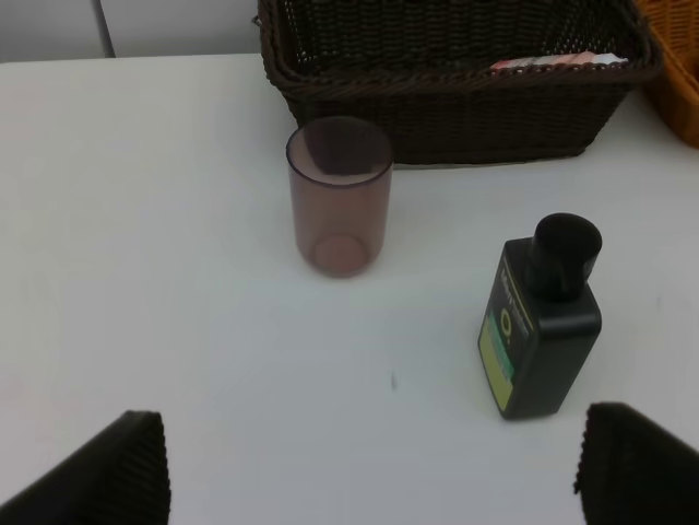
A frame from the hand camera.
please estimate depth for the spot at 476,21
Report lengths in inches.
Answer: 24.2 in.
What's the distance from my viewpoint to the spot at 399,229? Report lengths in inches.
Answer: 19.9 in.
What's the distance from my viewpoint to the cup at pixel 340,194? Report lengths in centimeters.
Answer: 40.3 cm.
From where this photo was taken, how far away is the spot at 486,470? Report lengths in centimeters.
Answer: 38.6 cm.
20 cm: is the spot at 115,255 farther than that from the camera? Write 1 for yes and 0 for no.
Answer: 1
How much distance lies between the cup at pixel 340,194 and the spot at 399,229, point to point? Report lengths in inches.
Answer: 4.4 in.
